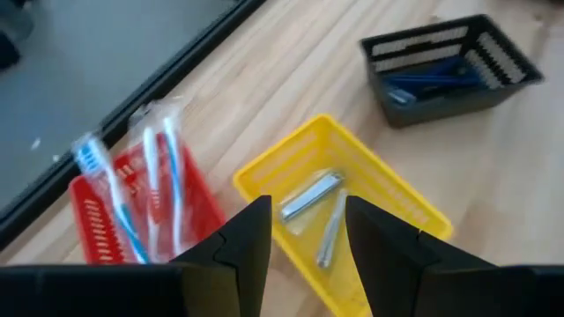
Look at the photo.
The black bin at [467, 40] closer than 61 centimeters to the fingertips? yes
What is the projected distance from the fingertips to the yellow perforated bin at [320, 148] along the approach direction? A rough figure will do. The yellow perforated bin at [320, 148] is 19 centimeters ahead.
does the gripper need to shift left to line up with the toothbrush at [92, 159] yes
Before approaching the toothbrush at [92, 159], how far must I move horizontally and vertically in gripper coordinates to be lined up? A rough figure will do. The sideways and vertical offset from the gripper's axis to the toothbrush at [92, 159] is 19 centimeters to the left and 3 centimeters down.
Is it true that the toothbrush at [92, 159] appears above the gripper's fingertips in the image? Yes.
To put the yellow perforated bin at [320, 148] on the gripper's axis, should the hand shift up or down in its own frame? To aim directly at the yellow perforated bin at [320, 148], the end effector must shift, in its own frame, down.
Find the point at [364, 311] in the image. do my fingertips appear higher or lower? In the image, the fingertips appear higher than the point at [364, 311].
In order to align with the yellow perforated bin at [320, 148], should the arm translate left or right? Right, that's it.
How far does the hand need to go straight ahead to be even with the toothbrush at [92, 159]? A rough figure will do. The toothbrush at [92, 159]: 15 centimeters.
